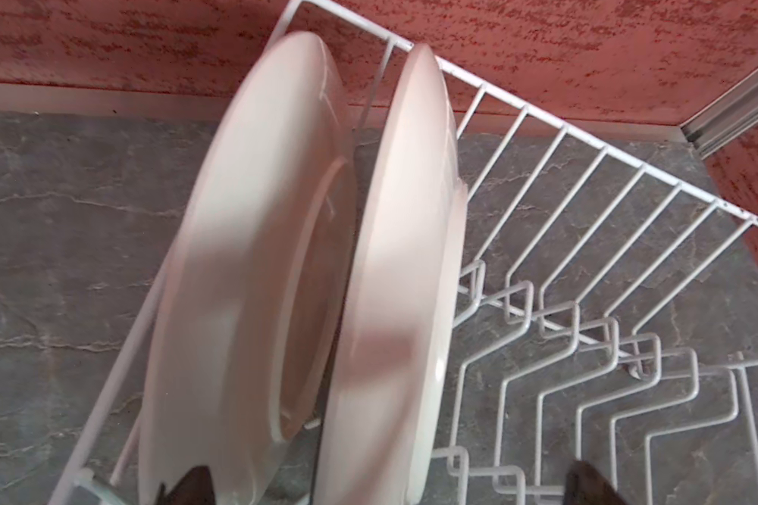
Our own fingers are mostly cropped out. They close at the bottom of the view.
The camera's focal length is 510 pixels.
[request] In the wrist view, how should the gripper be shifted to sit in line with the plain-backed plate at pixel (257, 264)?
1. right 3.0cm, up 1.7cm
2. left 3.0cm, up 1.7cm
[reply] 2
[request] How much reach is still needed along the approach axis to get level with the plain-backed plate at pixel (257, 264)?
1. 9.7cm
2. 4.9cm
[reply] 2
